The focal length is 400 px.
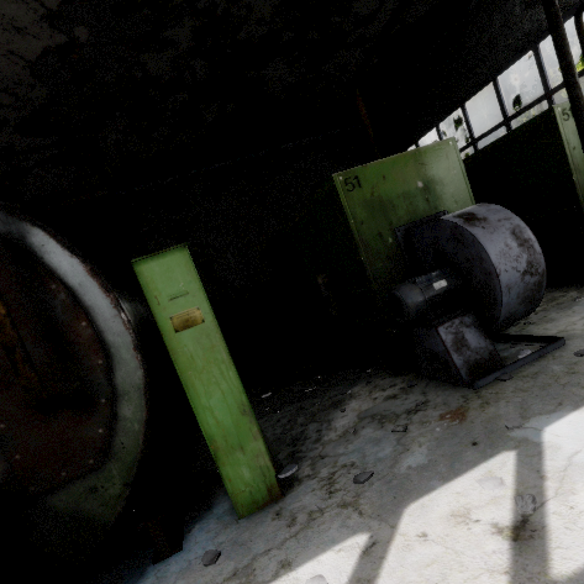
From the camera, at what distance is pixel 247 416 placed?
11.5ft

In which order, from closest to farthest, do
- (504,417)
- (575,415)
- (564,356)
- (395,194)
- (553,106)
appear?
(575,415)
(504,417)
(564,356)
(395,194)
(553,106)

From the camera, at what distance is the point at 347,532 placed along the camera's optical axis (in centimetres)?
271

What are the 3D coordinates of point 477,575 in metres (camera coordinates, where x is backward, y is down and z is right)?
(-1.98, 1.54, 1.00)

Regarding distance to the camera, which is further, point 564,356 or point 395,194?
point 395,194

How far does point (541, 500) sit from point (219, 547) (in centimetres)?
245

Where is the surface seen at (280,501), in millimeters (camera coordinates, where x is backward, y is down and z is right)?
(-3464, 1926, -98)

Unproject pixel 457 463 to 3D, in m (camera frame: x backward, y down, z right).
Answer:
(-3.04, 1.39, 1.34)

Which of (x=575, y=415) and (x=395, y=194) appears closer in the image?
(x=575, y=415)

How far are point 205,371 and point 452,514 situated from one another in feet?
7.26

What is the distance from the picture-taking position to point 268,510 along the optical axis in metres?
3.40

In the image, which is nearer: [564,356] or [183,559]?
[183,559]

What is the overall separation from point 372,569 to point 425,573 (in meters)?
0.34

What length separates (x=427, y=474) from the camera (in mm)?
3040

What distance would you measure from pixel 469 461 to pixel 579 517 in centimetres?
94

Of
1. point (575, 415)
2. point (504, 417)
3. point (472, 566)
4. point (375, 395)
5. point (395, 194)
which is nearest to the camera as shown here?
point (472, 566)

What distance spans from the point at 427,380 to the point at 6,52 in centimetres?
834

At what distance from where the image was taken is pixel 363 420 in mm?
4570

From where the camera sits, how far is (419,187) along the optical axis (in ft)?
18.9

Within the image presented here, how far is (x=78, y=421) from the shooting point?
315cm

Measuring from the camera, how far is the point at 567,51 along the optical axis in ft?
13.1

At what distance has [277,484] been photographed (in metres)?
3.52

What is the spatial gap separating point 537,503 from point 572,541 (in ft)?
1.17
